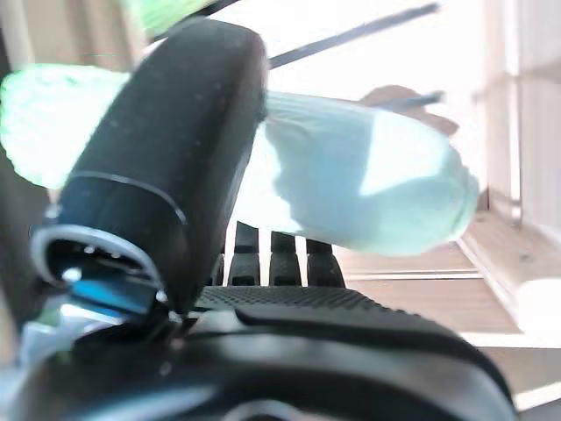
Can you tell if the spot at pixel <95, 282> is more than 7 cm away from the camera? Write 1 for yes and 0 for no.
0
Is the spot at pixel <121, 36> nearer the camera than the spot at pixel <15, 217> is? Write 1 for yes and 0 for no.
0
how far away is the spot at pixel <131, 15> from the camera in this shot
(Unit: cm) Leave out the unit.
30.0
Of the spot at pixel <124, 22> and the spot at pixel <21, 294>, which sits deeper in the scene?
spot at pixel <124, 22>
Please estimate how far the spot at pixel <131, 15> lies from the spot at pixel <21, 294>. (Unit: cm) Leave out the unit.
31.5
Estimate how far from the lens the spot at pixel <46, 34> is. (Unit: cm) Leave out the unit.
24.0
